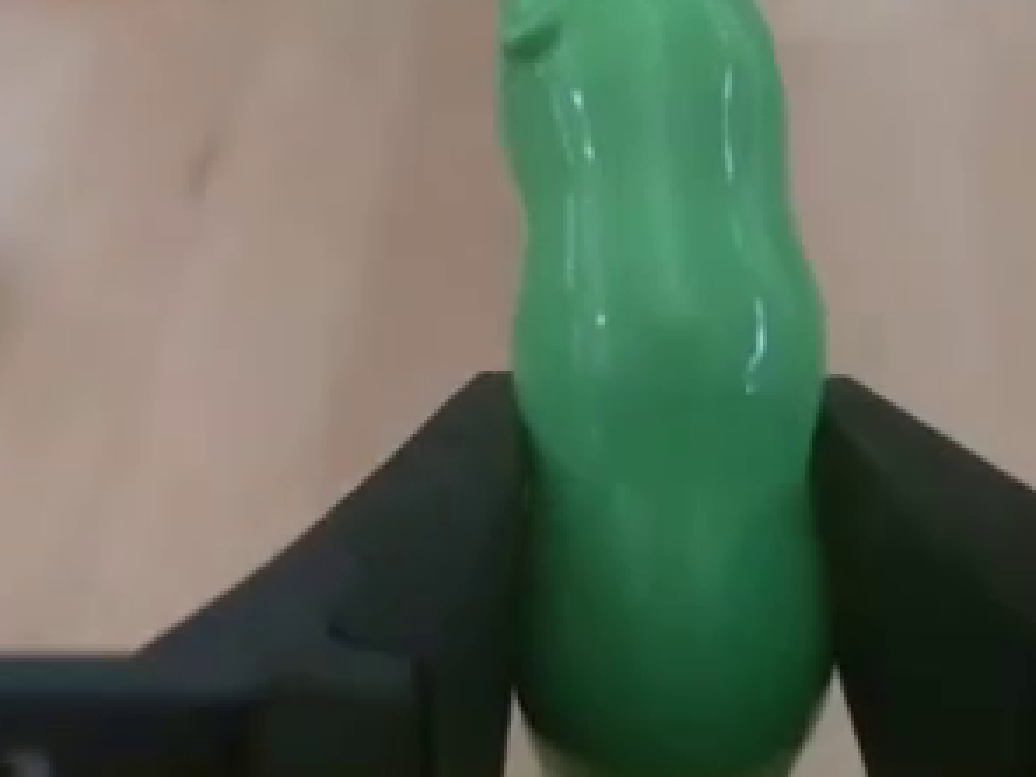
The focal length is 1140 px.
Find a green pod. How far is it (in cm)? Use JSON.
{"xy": [670, 302], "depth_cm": 8.9}
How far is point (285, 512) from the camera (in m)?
0.246
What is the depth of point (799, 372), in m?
0.092
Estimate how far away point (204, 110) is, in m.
0.310
